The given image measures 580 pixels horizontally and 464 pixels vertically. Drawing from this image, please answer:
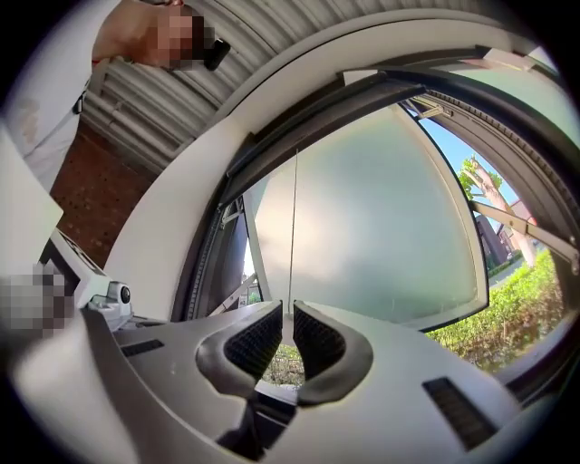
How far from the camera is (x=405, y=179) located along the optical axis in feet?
1.089

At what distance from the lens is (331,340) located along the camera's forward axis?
2.54 inches

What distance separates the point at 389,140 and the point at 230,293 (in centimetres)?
79.1

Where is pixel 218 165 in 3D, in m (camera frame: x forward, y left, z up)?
(0.681, 0.408, 0.391)

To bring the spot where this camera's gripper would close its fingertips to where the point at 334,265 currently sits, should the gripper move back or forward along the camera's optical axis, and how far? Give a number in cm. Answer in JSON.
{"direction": "forward", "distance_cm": 33.2}

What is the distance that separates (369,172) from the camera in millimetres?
397

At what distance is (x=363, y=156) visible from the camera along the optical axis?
1.337 ft

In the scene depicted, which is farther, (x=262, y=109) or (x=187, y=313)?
(x=262, y=109)

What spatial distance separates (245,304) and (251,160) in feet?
2.033

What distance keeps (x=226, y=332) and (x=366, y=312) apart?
453mm

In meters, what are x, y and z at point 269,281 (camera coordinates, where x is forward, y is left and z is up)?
(0.575, 0.090, -0.209)

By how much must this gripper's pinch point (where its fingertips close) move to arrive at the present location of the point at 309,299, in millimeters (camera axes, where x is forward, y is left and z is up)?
(365, -78, -190)

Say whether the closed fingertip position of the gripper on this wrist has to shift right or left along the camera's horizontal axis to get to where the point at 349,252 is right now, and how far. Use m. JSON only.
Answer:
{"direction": "right", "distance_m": 0.198}

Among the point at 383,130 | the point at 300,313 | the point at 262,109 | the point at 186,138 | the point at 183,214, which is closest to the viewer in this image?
the point at 300,313

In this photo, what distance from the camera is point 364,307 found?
36.7 cm

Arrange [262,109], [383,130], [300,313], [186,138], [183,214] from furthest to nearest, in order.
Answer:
[186,138] → [262,109] → [183,214] → [383,130] → [300,313]

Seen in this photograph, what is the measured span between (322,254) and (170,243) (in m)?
0.535

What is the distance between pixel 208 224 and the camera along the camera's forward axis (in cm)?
49.4

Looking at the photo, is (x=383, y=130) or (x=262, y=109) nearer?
(x=383, y=130)

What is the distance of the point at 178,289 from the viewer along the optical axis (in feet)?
1.161

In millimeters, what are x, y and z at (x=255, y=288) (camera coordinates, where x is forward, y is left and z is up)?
(551, 150, -236)

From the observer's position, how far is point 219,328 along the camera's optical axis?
0.059 m

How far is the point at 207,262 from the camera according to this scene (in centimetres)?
41.1

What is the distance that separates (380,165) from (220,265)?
65.6cm

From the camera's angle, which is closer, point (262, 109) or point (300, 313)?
point (300, 313)

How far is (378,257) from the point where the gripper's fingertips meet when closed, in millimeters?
378

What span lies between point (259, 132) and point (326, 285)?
1.305m
